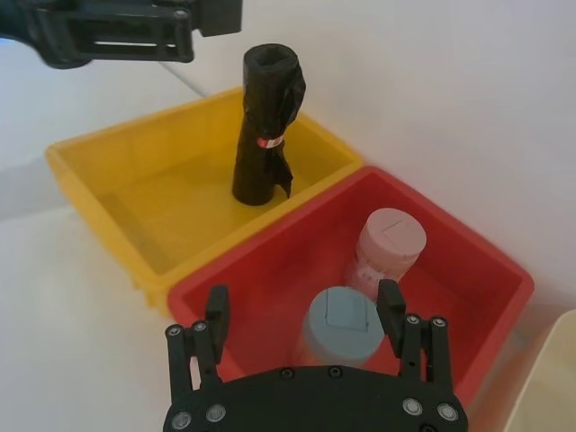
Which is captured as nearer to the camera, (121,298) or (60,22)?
(60,22)

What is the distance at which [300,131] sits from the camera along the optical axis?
1.271 ft

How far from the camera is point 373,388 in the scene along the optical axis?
0.106 meters

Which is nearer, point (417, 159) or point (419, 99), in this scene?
point (419, 99)

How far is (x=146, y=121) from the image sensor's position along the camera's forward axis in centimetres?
34.1

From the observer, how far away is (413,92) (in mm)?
304

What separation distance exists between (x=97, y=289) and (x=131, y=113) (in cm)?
25.0

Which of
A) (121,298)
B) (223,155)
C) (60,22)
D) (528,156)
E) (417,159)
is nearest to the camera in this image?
(60,22)

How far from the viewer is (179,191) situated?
37.7 cm

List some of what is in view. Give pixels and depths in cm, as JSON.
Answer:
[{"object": "pink-lidded jar", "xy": [389, 247], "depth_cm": 26.8}]

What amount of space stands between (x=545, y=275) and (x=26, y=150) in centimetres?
52.5

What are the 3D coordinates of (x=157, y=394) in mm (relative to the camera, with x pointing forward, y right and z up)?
(250, -95, -128)

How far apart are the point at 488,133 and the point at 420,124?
5.6cm

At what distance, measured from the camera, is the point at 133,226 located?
1.115 ft

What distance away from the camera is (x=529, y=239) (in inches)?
11.47

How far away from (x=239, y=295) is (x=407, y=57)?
0.243 m

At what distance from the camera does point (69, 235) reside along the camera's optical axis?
0.323 meters

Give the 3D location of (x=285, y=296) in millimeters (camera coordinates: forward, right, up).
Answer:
(312, -3, -71)
